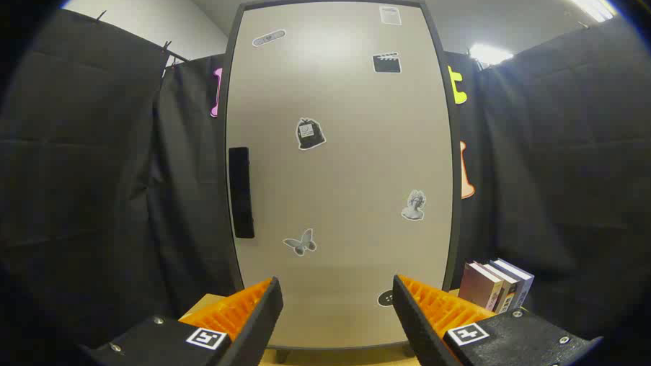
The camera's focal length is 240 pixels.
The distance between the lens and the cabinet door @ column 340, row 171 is 13 in.
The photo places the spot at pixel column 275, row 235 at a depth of 13 in.
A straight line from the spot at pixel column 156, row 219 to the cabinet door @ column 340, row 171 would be 45 in long.
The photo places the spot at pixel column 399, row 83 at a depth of 12 in.
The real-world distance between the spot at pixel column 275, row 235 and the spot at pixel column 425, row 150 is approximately 10 in.
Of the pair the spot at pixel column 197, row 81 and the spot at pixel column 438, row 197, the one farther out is the spot at pixel column 197, row 81.
